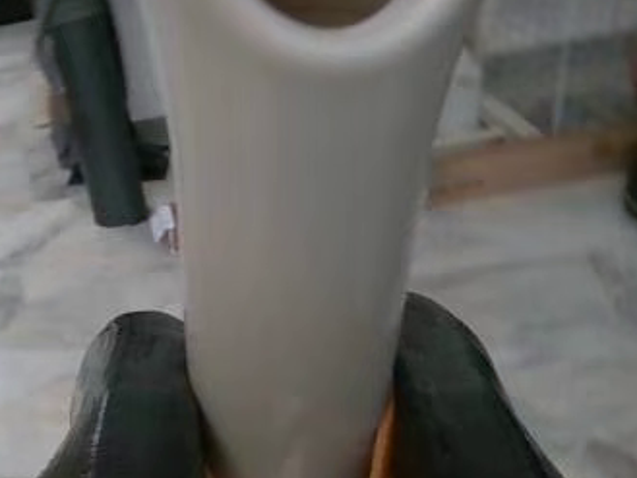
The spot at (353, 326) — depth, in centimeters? 6.9 cm
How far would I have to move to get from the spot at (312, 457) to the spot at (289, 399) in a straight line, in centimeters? 0.7 cm
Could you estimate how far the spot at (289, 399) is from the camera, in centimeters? 7.1 cm
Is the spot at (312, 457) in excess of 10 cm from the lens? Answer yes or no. No
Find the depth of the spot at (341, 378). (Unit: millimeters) 71 mm
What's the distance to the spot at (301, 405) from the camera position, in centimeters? 7.1 cm
